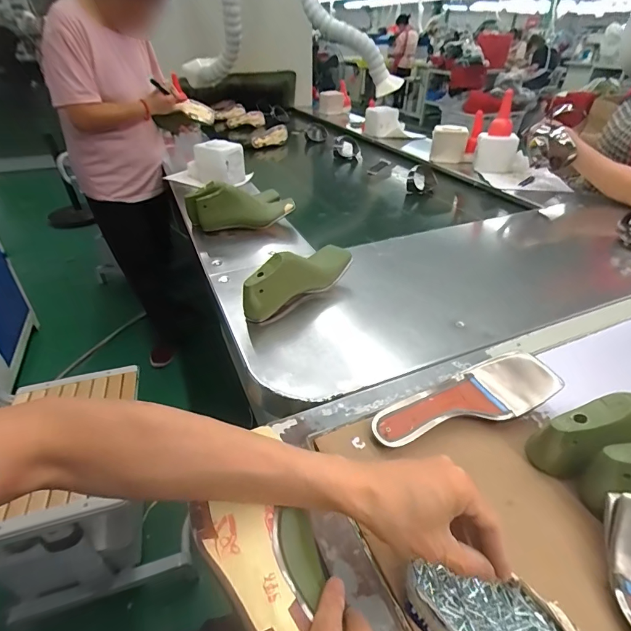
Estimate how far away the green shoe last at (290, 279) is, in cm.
68.0
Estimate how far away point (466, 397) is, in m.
0.448
